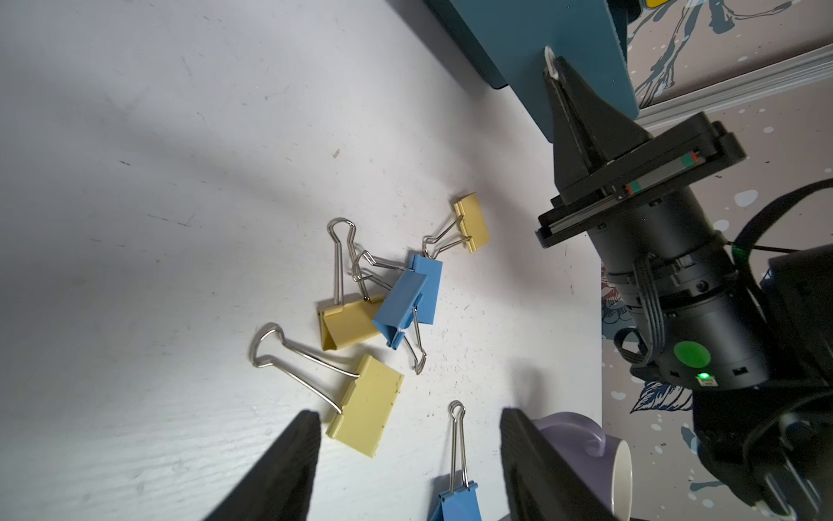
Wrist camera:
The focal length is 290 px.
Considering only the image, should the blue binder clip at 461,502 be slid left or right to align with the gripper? Left
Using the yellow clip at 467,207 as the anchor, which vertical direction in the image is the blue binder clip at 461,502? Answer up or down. Down
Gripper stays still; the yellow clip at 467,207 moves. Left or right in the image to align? Left
